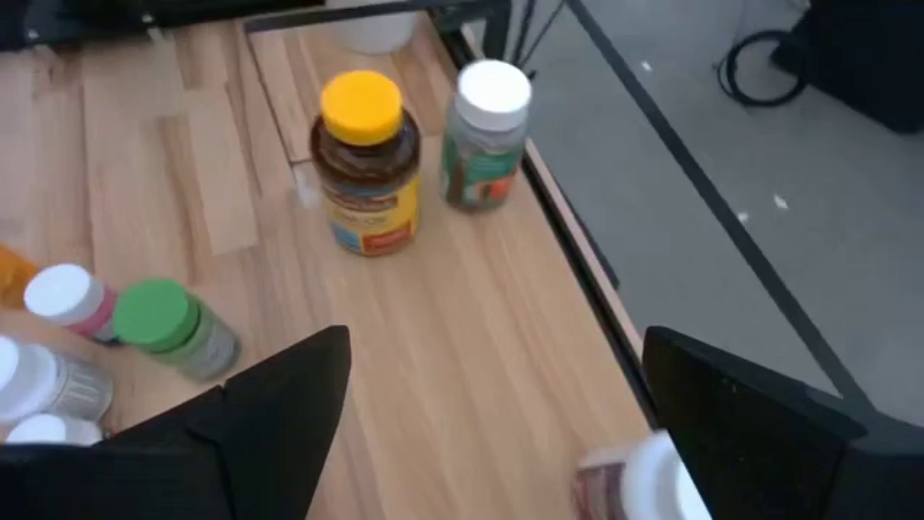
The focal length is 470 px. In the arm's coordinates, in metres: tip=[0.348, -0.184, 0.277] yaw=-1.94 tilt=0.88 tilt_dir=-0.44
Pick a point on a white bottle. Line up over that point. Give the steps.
White bottle: pixel (49, 383)
Where the gripper would land: (444, 466)
Offset right in the picture ≈ -0.253 m
Offset up in the picture ≈ 0.041 m
Picture right, in the arm's axes = (cos(yaw), sin(yaw)) = (cos(-1.94), sin(-1.94)) = (-0.361, -0.933)
Picture up, in the arm's axes = (-sin(yaw), cos(yaw)) = (0.933, -0.361)
Move = offset right × picture right + offset up × picture up = -0.253 × (-0.361, -0.933) + 0.041 × (0.933, -0.361) = (0.130, 0.221) m
Goal = tip + move = (0.348, -0.184) + (0.130, 0.221) = (0.478, 0.037) m
Length of the move = √(0.130² + 0.221²) = 0.256 m
Lined up before moving (within 0.02 m)? 0.256 ≥ 0.02, so no
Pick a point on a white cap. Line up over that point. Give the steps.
White cap: pixel (495, 88)
Where the gripper would land: (444, 466)
Offset right in the picture ≈ 0.022 m
Offset up in the picture ≈ 0.221 m
Picture right, in the arm's axes = (cos(yaw), sin(yaw)) = (cos(-1.94), sin(-1.94)) = (-0.361, -0.933)
Picture up, in the arm's axes = (-sin(yaw), cos(yaw)) = (0.933, -0.361)
Move = offset right × picture right + offset up × picture up = 0.022 × (-0.361, -0.933) + 0.221 × (0.933, -0.361) = (0.198, -0.100) m
Goal = tip + move = (0.348, -0.184) + (0.198, -0.100) = (0.546, -0.284) m
Length of the move = √(0.198² + (-0.100)²) = 0.222 m
Lined up before moving (within 0.02 m)? 0.222 ≥ 0.02, so no
